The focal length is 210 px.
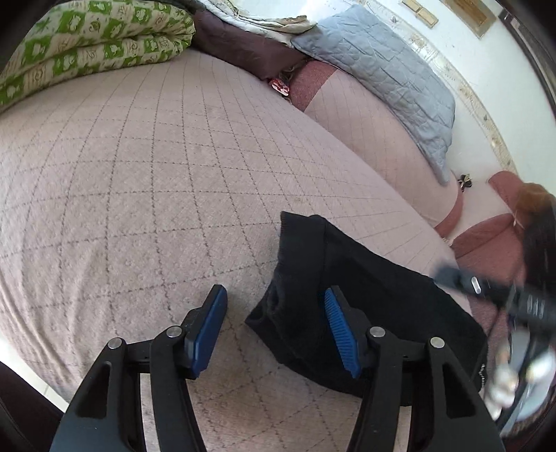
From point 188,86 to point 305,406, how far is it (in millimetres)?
433

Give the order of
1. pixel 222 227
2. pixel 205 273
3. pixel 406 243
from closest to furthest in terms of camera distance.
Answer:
pixel 205 273 → pixel 222 227 → pixel 406 243

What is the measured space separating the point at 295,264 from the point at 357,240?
0.157 m

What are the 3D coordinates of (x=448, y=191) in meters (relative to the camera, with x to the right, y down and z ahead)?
(0.632, -0.156, 0.588)

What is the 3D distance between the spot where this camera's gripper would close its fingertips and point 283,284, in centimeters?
1.1

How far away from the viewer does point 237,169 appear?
0.213 metres

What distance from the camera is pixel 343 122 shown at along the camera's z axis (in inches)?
22.19

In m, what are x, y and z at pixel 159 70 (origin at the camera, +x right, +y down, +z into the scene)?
(-0.222, -0.309, 0.271)

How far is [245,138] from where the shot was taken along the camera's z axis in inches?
10.25

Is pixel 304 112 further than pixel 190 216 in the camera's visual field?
Yes

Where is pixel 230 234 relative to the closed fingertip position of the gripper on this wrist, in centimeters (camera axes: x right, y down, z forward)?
(-3.4, -3.4, 2.7)

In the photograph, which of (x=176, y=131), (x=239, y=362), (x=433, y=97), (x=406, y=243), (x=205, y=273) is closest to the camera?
(x=239, y=362)

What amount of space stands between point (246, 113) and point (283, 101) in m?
0.265

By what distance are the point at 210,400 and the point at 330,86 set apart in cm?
71.4

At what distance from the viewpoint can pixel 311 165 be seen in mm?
318

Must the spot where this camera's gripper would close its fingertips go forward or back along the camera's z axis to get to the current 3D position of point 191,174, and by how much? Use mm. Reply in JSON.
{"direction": "forward", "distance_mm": 40}

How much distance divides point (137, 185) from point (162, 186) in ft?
0.068

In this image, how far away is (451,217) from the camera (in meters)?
0.627

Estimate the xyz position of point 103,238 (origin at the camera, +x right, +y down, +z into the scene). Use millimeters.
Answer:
(-106, 3, 99)

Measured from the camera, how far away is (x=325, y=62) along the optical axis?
20.05 inches

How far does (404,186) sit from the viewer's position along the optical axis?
61.7 cm

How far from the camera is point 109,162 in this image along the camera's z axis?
0.127 m

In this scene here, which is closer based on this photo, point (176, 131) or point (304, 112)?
point (176, 131)

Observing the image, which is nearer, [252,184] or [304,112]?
[252,184]

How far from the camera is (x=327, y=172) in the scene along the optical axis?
0.336m

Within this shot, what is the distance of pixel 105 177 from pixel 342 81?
667mm

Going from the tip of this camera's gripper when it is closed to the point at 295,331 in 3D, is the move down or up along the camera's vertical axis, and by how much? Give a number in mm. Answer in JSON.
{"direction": "down", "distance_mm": 22}
